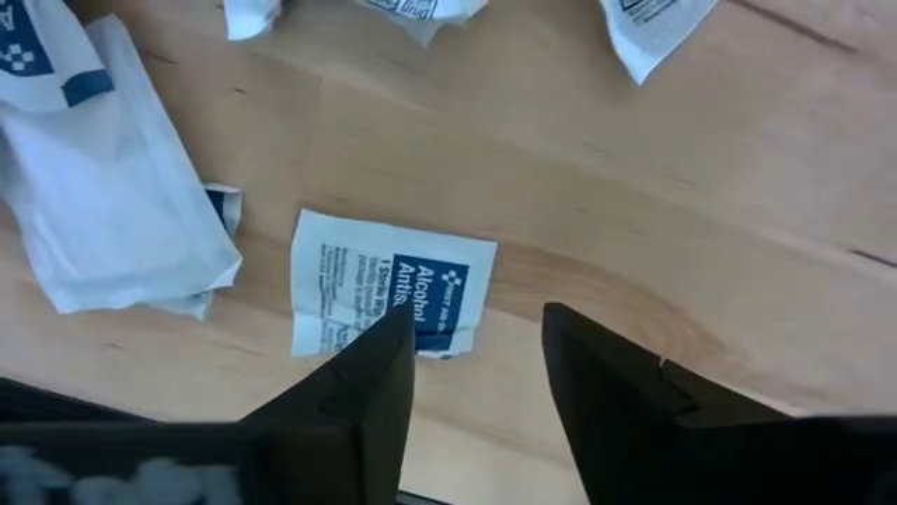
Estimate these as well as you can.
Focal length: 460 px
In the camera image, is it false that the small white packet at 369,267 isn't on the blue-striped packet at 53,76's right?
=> yes
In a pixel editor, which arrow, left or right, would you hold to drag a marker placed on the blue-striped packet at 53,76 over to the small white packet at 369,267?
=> right
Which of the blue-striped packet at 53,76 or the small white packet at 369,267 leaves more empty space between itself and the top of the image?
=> the small white packet
